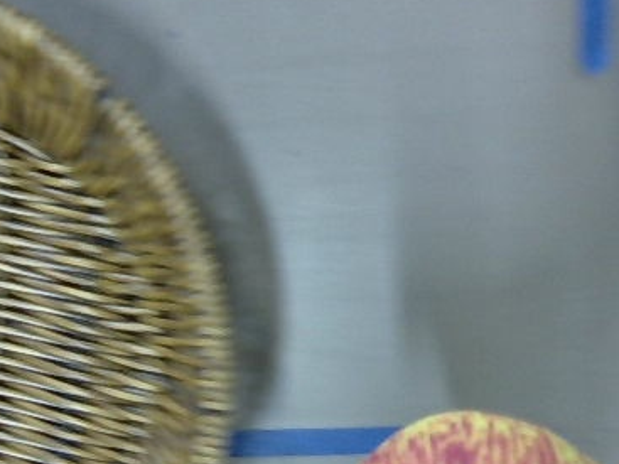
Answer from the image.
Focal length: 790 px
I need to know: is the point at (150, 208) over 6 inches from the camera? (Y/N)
Y.

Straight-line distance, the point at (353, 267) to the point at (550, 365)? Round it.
~3 inches.

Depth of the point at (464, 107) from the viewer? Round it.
~10 inches.

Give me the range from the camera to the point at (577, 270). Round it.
~10 inches.

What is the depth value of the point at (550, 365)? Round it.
~10 inches.

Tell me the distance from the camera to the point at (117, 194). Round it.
~10 inches.

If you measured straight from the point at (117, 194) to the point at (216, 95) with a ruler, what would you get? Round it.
~2 inches.

